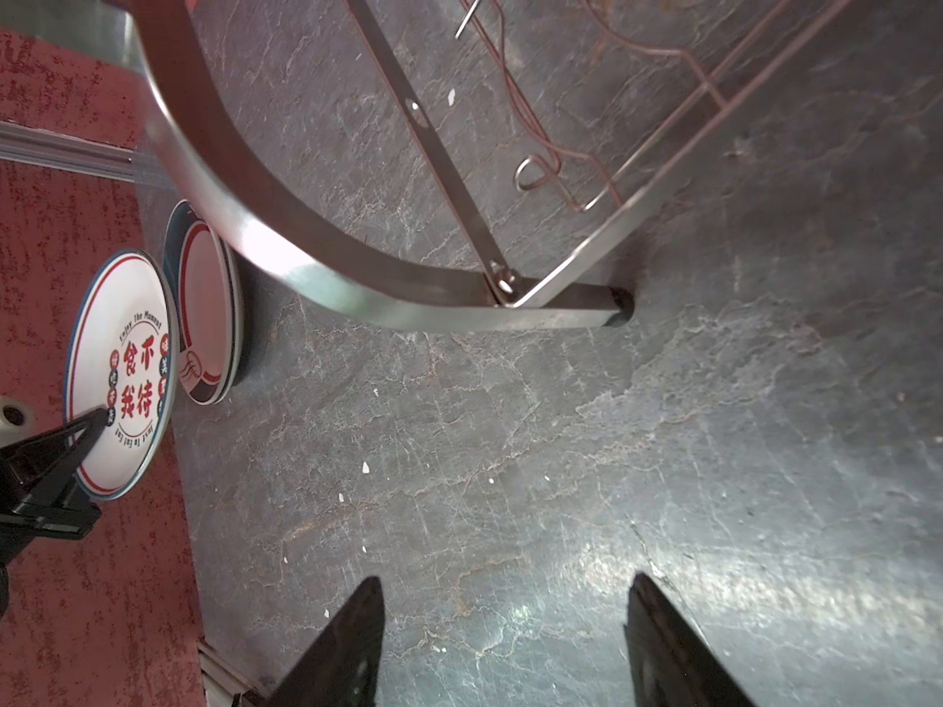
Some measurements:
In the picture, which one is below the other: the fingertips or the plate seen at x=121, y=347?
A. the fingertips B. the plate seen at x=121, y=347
A.

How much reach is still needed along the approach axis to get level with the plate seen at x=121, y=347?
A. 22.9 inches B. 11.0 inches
B.

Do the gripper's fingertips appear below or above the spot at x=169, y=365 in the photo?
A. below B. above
A.

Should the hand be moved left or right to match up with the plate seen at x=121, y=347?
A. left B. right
A.

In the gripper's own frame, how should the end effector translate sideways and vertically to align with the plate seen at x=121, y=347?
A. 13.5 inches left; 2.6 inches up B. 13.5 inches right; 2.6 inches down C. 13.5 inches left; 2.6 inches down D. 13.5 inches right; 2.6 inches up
C.

